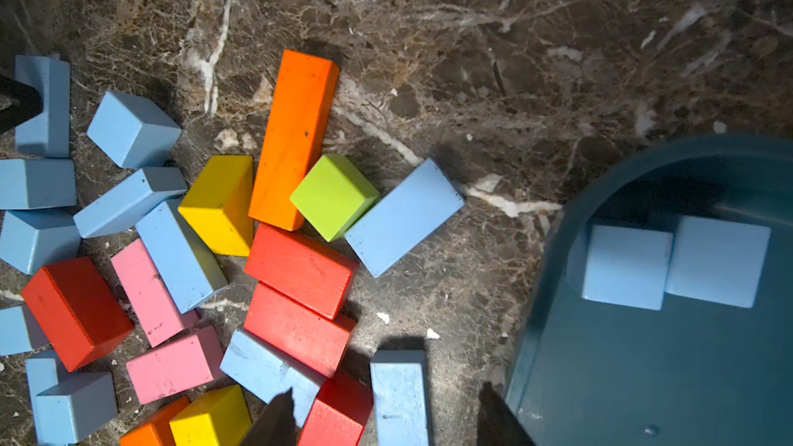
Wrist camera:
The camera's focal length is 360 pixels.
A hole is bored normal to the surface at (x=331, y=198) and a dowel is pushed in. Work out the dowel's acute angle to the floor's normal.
1°
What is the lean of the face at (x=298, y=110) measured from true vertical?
88°
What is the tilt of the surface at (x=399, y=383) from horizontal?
1°
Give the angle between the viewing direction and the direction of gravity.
13°
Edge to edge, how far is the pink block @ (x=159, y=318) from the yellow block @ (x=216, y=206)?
39 millimetres
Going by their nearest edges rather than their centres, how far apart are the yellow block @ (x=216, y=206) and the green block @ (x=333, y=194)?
38 millimetres
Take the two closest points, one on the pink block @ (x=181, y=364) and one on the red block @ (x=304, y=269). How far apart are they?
50 millimetres
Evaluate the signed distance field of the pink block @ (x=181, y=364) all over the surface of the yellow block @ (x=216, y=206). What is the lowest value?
46 millimetres
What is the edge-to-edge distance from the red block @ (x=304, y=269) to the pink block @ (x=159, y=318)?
55 millimetres
